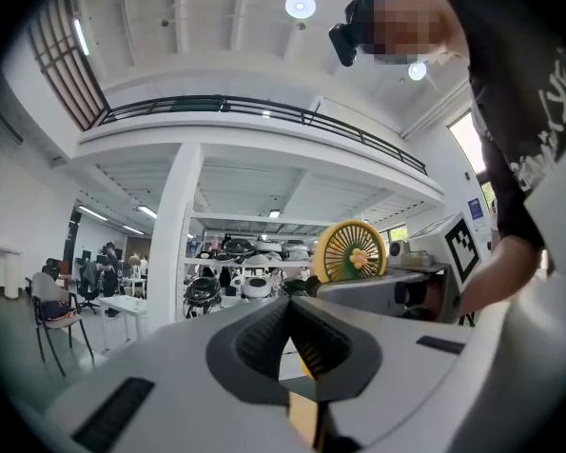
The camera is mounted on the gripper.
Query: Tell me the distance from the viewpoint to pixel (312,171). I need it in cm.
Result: ~189.8 cm
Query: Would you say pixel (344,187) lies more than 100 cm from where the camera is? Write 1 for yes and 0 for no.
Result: 1
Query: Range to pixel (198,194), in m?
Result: ~2.750 m
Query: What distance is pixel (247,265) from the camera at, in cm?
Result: ~123.4 cm
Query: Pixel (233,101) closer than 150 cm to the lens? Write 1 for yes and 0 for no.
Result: 0
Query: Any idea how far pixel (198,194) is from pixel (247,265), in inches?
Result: ~92.2 in
